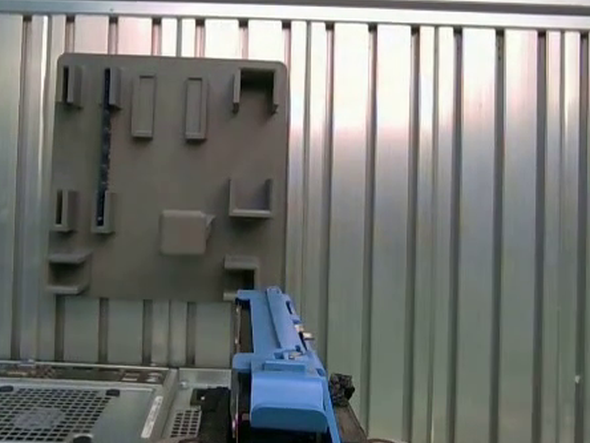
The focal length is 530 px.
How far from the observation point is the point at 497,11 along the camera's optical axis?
49.2 centimetres

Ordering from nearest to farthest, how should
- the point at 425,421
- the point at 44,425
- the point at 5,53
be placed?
the point at 44,425
the point at 5,53
the point at 425,421

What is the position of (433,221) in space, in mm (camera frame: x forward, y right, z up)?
(495, 125, 1)

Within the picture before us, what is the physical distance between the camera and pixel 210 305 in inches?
18.64

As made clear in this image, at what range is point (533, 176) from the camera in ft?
1.651

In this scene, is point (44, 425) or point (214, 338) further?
point (214, 338)

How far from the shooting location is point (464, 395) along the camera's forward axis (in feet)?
1.655

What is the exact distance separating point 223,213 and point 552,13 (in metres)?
0.356

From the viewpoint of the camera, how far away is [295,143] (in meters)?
0.477

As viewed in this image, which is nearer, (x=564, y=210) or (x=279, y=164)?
(x=279, y=164)

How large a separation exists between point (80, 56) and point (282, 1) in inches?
7.46

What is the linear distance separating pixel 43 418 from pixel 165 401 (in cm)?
8.5

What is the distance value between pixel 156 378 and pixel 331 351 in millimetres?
158

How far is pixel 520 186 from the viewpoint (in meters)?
0.502

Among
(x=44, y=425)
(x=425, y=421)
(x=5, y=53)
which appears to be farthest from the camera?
(x=425, y=421)

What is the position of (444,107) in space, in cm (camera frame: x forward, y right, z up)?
(49.2, 13.6, 10.5)

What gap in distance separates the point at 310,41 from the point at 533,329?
1.094ft

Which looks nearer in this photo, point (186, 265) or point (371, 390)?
point (186, 265)

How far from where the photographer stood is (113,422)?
0.344m

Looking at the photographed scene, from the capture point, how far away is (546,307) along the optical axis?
0.510 m

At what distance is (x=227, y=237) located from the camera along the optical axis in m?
0.467

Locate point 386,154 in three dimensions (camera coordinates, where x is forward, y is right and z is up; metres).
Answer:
(0.487, 0.082, 0.061)

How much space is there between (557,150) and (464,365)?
0.704ft
